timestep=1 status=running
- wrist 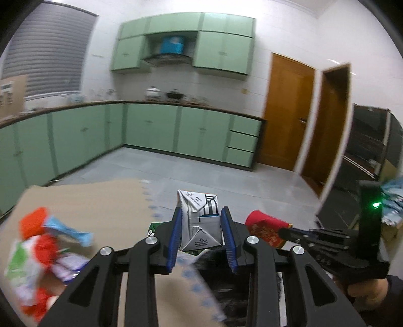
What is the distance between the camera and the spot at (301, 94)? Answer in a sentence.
In this image, the depth of the spot at (301, 94) is roughly 6.4 feet.
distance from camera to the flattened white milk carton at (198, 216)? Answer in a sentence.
The depth of the flattened white milk carton at (198, 216) is 0.4 feet.
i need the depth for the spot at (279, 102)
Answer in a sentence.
The distance between the camera and the spot at (279, 102) comes out to 6.9 feet.
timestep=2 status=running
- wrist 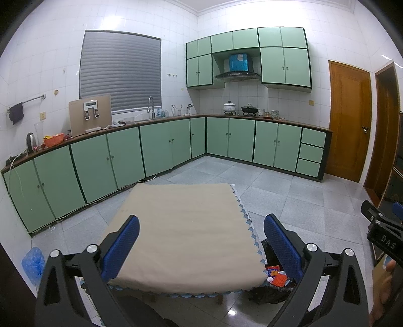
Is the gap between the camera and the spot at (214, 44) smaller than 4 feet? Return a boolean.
False
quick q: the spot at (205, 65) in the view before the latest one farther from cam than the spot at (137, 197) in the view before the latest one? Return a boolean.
True
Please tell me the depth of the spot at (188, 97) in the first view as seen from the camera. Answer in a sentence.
The depth of the spot at (188, 97) in the first view is 6.4 feet.
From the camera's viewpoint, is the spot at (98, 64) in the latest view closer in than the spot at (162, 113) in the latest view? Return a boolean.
True
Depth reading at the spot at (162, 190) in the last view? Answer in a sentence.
The z-distance from the camera to the spot at (162, 190) in the last view is 2.5 feet.
